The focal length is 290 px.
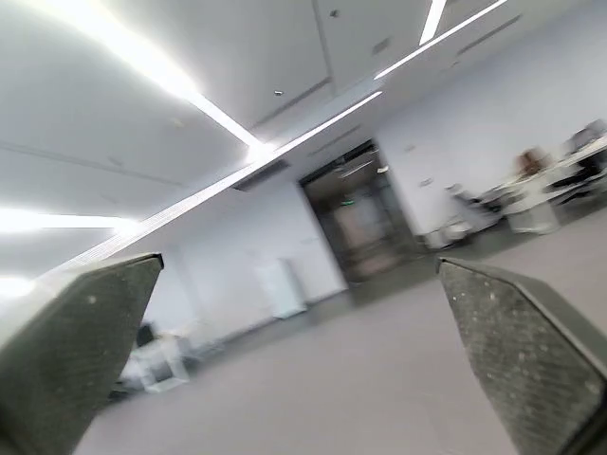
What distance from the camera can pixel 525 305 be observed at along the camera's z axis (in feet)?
0.19

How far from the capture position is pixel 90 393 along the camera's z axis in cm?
6.1

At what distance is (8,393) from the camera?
4.5 cm

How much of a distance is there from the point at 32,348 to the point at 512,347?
0.304 ft

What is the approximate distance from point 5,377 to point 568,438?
9.5 cm

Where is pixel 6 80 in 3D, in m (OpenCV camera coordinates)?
(-1.623, -0.896, 1.522)

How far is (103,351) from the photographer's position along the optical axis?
6.5cm

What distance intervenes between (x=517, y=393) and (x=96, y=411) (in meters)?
0.09

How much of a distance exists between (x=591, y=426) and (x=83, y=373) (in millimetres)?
94

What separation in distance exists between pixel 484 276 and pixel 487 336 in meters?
0.01

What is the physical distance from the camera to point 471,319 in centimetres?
7.6

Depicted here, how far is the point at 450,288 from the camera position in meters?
0.09

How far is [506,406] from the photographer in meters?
0.06

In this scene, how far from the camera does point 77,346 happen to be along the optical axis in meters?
0.06

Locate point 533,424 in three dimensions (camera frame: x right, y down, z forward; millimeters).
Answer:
(46, 36, 56)

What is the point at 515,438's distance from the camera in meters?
0.06

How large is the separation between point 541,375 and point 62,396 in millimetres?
92

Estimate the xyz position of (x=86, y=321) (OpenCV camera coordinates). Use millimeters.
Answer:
(-45, 16, 60)
